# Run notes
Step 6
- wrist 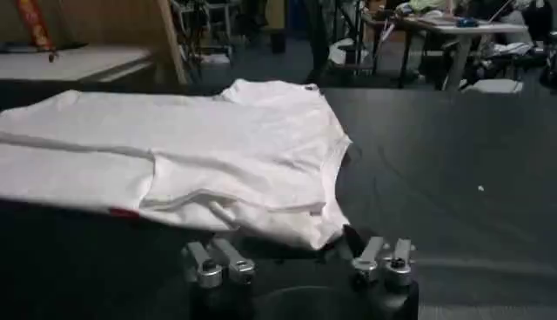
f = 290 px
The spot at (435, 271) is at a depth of 21 centimetres.
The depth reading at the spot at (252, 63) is 466 centimetres.
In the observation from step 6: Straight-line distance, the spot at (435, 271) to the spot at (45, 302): 28 centimetres.
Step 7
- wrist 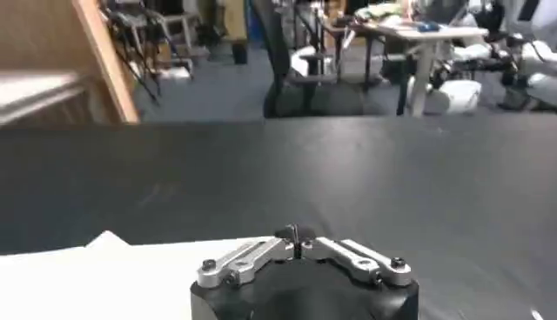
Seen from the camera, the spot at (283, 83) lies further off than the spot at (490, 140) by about 108 centimetres.
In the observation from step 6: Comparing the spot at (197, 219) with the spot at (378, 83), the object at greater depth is the spot at (378, 83).
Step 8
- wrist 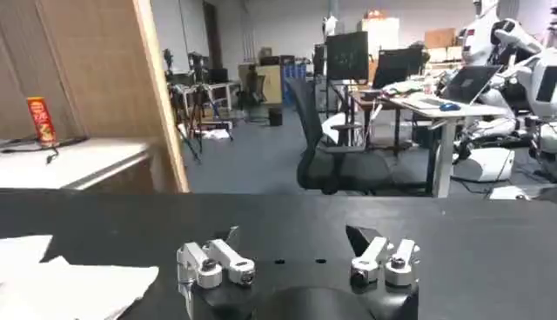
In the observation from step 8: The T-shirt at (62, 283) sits 38 centimetres from the camera.
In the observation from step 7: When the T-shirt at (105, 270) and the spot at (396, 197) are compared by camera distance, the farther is the spot at (396, 197).
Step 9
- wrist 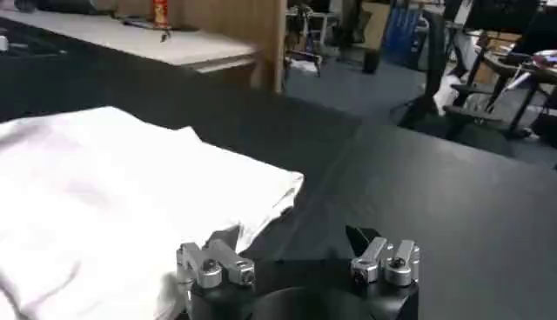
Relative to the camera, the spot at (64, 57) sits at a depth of 62 centimetres.
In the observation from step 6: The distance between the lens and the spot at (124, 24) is 141 centimetres.
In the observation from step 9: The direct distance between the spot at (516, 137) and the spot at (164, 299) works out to 375 centimetres.
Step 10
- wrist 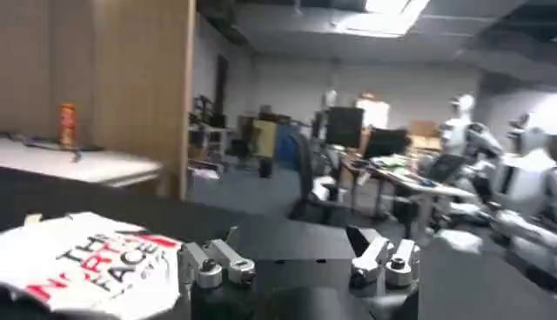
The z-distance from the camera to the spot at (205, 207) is 76 centimetres.
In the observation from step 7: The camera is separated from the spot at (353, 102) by 157 centimetres.
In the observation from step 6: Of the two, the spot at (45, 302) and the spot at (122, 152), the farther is the spot at (122, 152).
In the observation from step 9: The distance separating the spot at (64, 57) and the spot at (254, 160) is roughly 59 centimetres.
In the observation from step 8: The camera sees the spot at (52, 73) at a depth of 145 centimetres.
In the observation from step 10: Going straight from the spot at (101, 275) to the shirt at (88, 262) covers 4 centimetres.
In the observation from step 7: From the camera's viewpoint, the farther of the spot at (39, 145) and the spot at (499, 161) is the spot at (39, 145).
